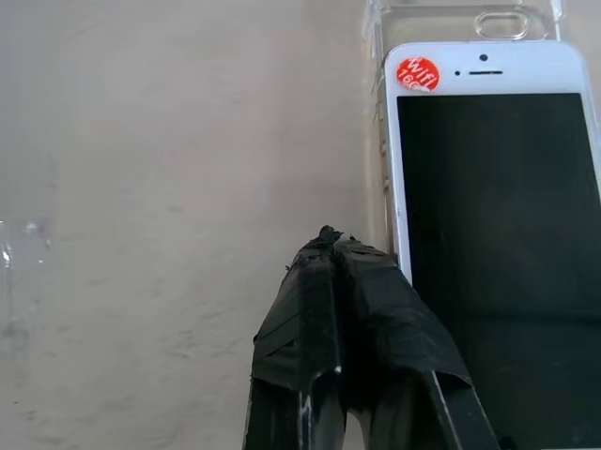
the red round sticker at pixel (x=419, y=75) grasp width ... 12 mm
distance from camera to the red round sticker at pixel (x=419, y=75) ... 104 mm
